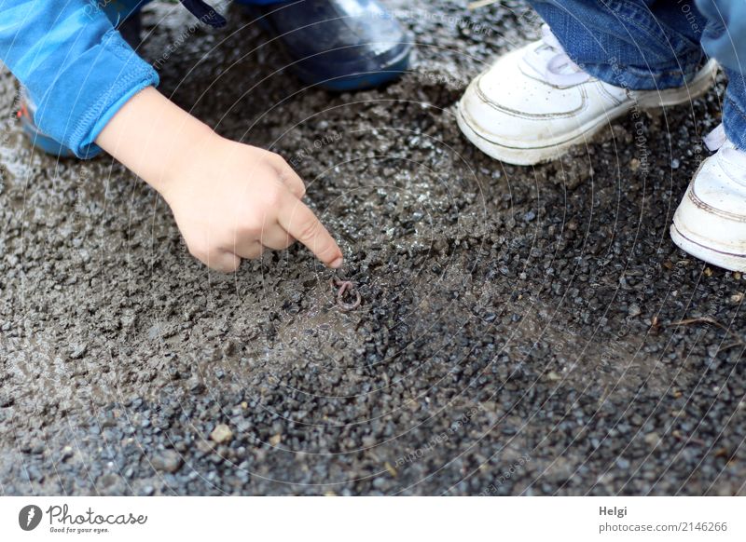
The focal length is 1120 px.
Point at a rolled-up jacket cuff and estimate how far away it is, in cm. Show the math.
Pixel: (91, 93)
Opposite edges: (51, 136), (132, 49)
Size in the image = sqrt((132 - 51)^2 + (136 - 49)^2) = 119 px
True size: about 6.5 cm
Depth = focal length * true size / size in the image = 1120 * 6.5 / 119 = 61.2 cm
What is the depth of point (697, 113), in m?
0.73
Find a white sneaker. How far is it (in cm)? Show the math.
Pixel: (550, 102)
Opposite edges: (457, 115), (712, 82)
Size in the image = sqrt((712 - 457)^2 + (115 - 82)^2) = 257 px
True size: about 16.4 cm
Depth = focal length * true size / size in the image = 1120 * 16.4 / 257 = 71.5 cm
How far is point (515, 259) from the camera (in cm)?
66.1
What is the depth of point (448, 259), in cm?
66.3
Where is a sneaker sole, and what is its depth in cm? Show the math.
Pixel: (590, 128)
Opposite edges: (484, 152), (711, 85)
Size in the image = sqrt((711 - 484)^2 + (152 - 85)^2) = 237 px
True size: about 15.2 cm
Depth = focal length * true size / size in the image = 1120 * 15.2 / 237 = 71.8 cm
